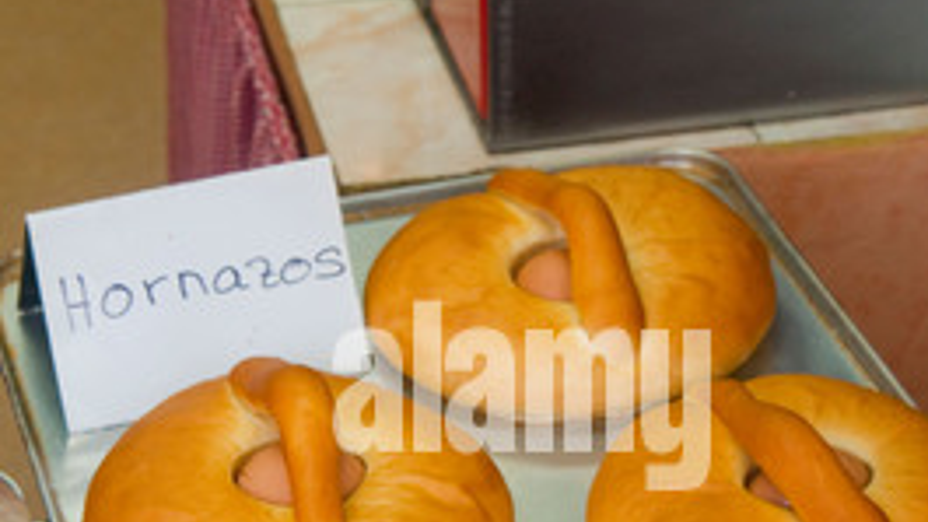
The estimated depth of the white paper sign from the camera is 135 cm.
